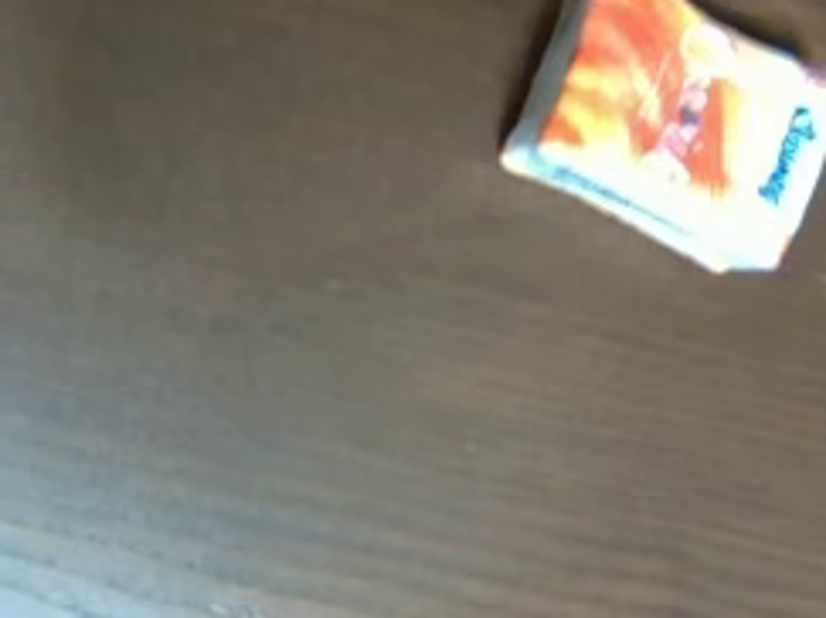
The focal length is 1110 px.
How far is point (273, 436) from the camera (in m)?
0.294
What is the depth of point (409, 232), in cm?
29.6
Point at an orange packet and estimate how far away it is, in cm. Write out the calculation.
Location: (674, 127)
Opposite edges: (547, 58), (813, 188)
Apparent size = sqrt((813 - 547)**2 + (188 - 58)**2) = 296 px
True size ~ 8.2 cm
Distance = focal length * true size / apparent size = 1110 * 8.2 / 296 = 30.8 cm
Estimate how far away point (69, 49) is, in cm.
27.7
